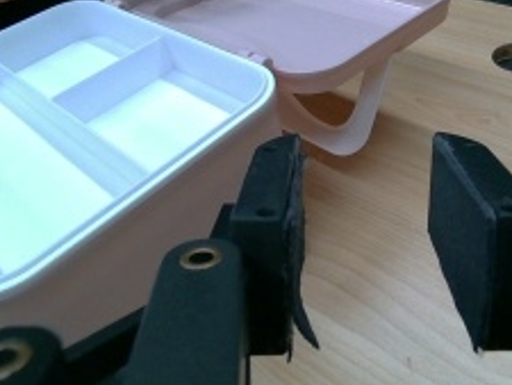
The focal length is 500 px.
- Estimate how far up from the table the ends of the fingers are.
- 185 mm
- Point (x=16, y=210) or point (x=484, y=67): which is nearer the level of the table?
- point (x=484, y=67)
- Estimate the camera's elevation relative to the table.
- 264 mm
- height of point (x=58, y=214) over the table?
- 106 mm
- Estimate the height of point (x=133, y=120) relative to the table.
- 109 mm
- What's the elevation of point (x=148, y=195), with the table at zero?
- 126 mm
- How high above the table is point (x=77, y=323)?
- 92 mm
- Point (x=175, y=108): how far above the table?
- 109 mm
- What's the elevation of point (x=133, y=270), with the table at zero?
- 96 mm
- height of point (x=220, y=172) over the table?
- 111 mm
